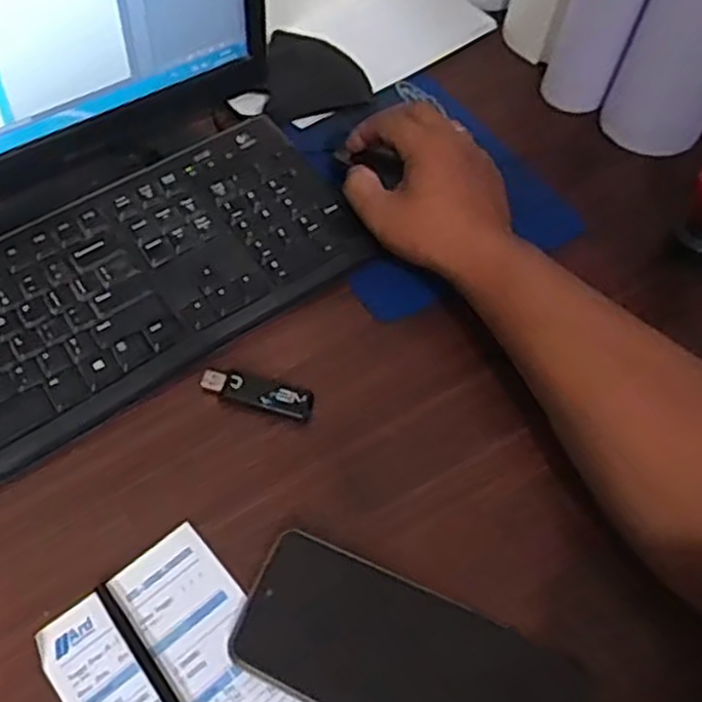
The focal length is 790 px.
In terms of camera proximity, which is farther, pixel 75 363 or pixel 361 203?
pixel 361 203

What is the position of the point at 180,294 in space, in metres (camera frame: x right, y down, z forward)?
(-0.115, -0.038, 0.510)

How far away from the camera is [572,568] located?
45.9 centimetres

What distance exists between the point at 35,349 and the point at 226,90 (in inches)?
11.22

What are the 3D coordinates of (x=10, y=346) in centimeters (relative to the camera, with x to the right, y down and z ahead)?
(-21.6, -0.2, 47.1)

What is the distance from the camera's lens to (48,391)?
0.463 metres

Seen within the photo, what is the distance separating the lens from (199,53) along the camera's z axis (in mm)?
506

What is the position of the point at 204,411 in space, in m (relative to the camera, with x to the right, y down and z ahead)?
(-0.094, 0.037, 0.486)

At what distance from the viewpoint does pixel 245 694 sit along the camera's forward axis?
40.5cm

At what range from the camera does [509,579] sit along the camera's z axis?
456 mm

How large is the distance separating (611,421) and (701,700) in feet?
0.442

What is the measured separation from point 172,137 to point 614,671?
464 millimetres

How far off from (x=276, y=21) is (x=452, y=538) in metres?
0.471

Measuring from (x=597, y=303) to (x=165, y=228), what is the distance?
0.900ft

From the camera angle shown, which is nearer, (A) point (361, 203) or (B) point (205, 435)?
(B) point (205, 435)

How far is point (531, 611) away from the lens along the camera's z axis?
44.9 cm

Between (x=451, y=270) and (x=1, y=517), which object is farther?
(x=451, y=270)

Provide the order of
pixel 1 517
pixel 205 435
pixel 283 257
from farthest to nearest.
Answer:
pixel 283 257 > pixel 205 435 > pixel 1 517

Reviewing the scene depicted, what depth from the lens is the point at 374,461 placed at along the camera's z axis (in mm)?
483

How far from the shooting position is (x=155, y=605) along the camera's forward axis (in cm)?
42.3

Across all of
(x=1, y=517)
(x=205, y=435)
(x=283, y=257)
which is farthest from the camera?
(x=283, y=257)

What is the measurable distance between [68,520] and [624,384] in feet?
1.038

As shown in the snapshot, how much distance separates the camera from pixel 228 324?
50.8 cm
